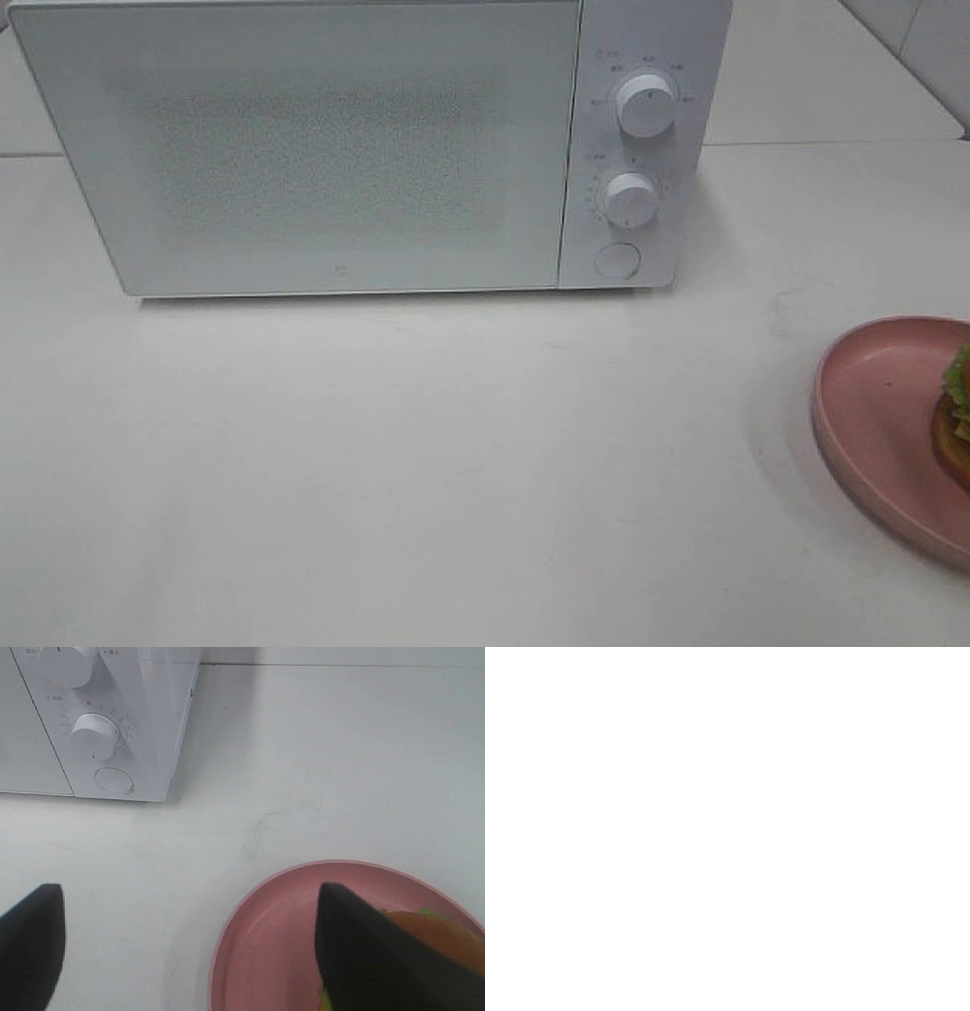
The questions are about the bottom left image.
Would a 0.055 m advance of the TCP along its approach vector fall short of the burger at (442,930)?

Yep.

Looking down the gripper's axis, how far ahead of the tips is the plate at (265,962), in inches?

~7.2 in.

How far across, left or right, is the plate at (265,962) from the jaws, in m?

0.061 m right.

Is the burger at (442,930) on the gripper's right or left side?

Right.

